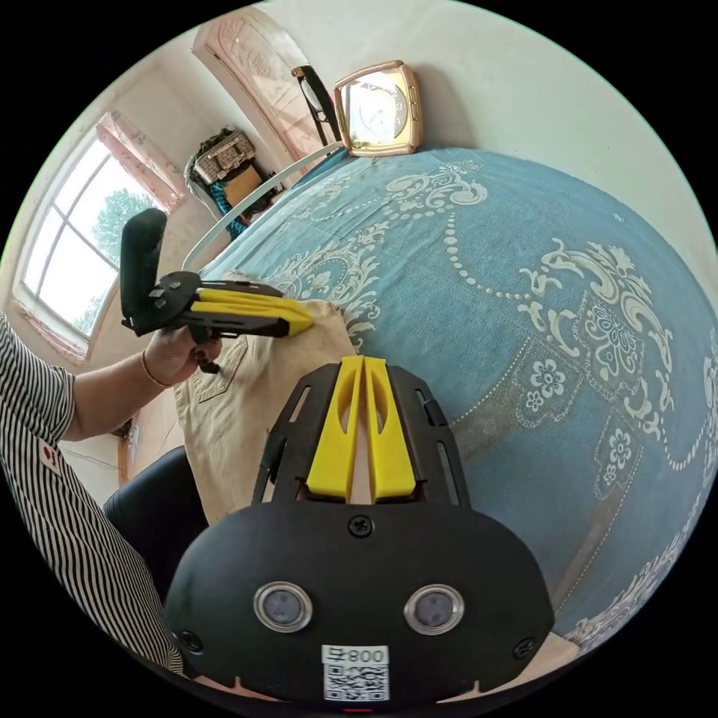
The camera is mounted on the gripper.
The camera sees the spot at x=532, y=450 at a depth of 120 mm.
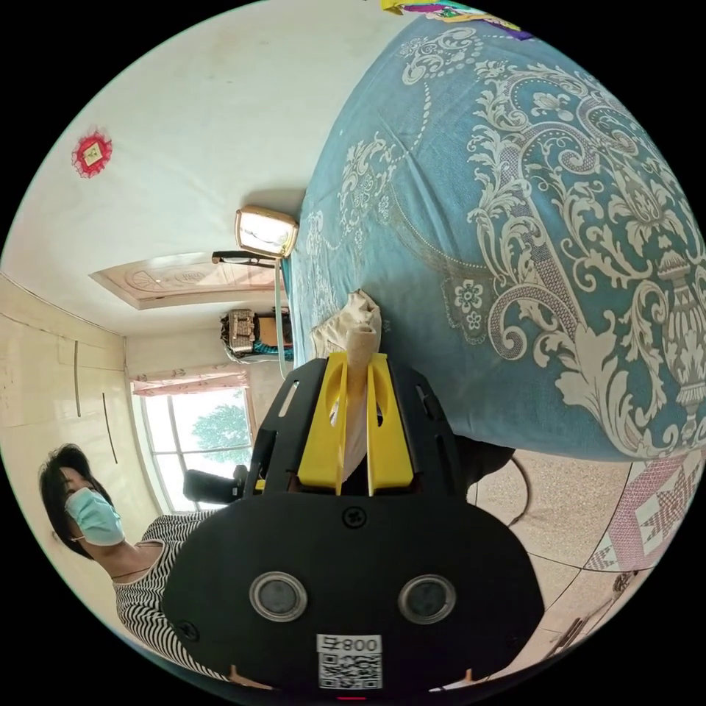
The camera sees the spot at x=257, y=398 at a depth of 2827 mm.
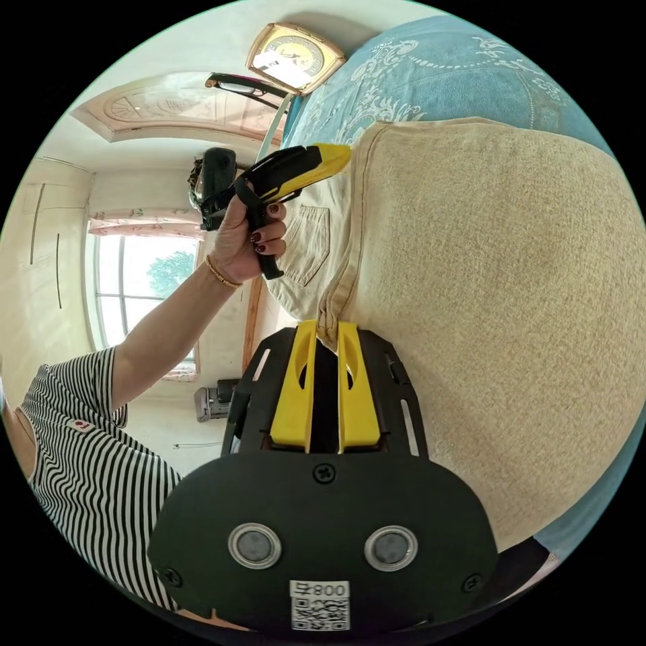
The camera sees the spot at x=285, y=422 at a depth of 64 mm.
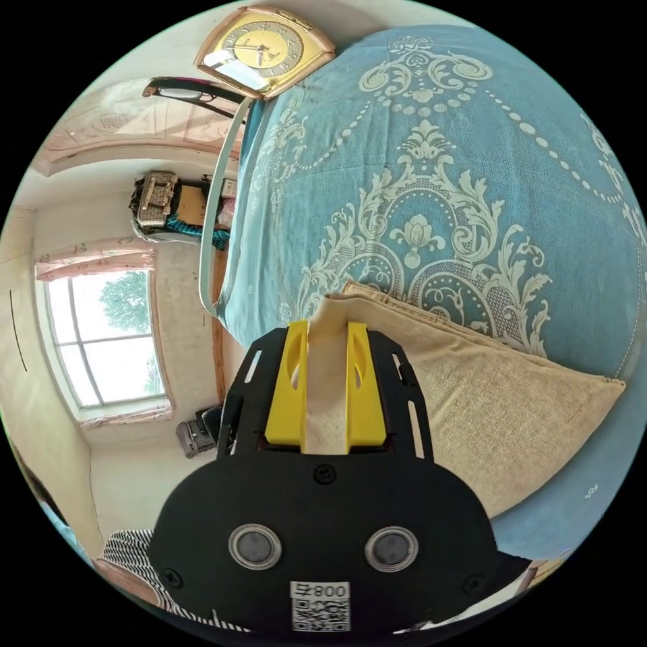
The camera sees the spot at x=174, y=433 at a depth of 2466 mm.
